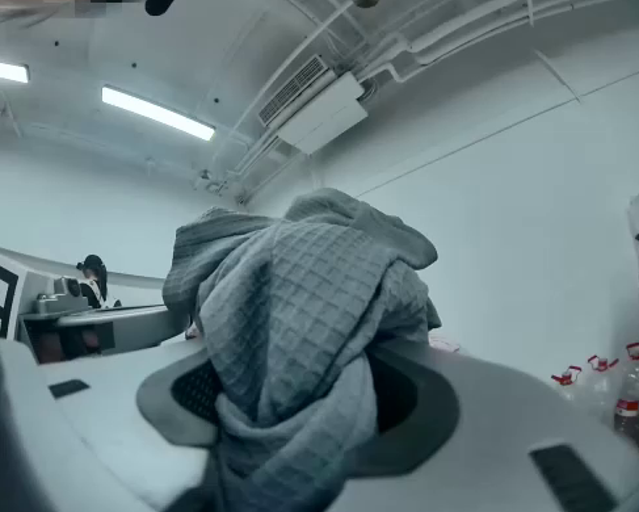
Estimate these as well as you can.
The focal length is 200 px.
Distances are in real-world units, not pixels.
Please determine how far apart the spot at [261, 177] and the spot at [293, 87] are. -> Straight line: 1.85 meters.
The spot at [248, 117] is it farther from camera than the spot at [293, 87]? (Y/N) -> Y
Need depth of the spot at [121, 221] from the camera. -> Roughly 1.93 meters.
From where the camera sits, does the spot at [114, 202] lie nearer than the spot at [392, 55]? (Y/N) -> N
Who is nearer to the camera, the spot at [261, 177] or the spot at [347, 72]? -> The spot at [347, 72] is closest.
